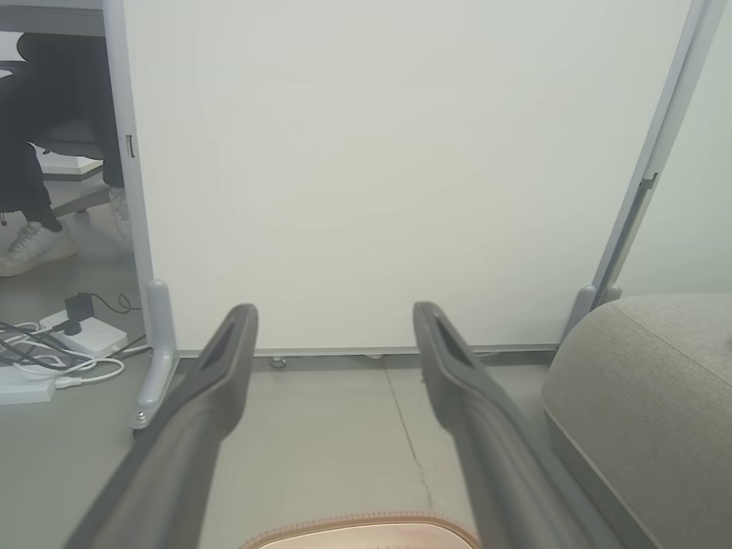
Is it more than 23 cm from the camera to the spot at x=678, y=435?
Yes.
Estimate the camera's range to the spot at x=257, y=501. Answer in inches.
23.4 in.
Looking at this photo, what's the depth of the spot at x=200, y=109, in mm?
577 mm.
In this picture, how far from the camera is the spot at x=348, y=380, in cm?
86.1 cm.
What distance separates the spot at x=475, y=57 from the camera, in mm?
634 mm.
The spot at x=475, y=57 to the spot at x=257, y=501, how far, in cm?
77.9 cm.
